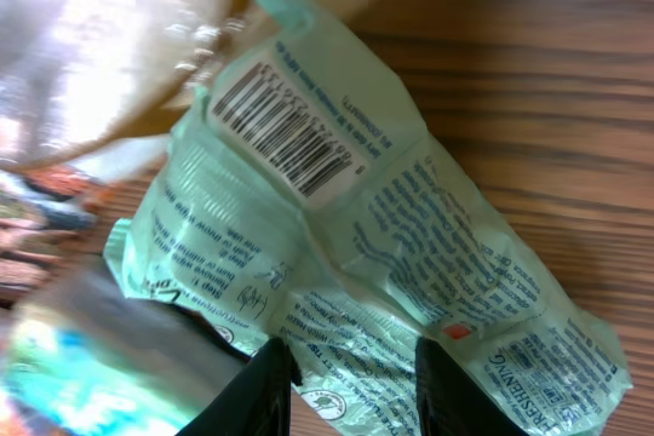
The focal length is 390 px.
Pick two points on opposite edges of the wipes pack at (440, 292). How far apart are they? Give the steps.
Real size ≈ 11.6 cm
Edge pixels: (179, 123), (615, 405)
Apparent size = √((615 - 179)² + (405 - 123)²) = 519 px
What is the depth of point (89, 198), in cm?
10.9
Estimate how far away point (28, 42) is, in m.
0.08
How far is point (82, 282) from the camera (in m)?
0.12
